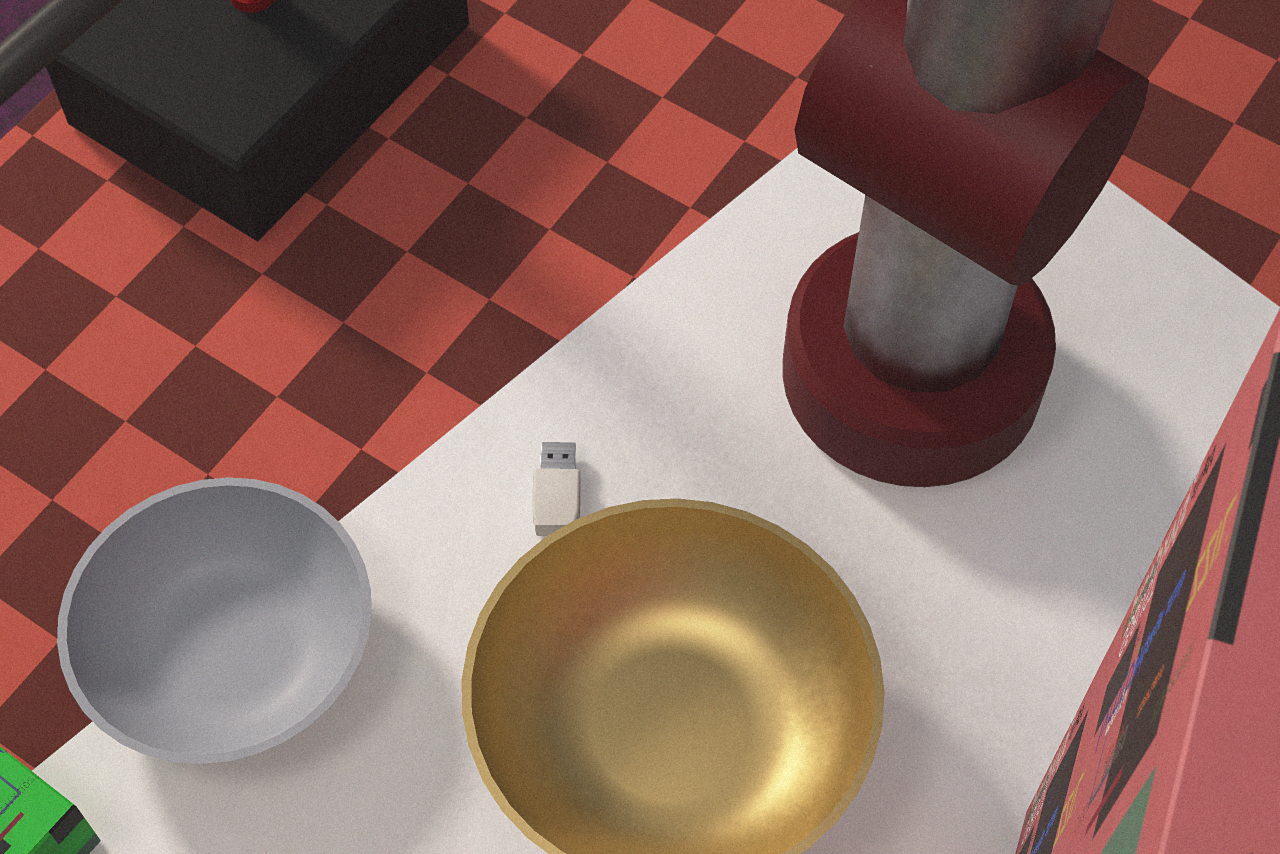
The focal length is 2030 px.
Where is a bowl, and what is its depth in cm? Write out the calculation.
Position in the image: (214, 620)
Edges: (66, 679), (363, 561)
Apparent size = √((363 − 66)² + (679 − 561)²) = 320 px
Physical size ≈ 9.9 cm
Depth = focal length × physical size / apparent size = 2030 × 9.9 / 320 = 62.8 cm
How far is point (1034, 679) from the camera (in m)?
0.663
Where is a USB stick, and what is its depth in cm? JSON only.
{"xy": [556, 488], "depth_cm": 68.7}
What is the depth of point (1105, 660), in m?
0.527
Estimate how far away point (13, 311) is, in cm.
73.6
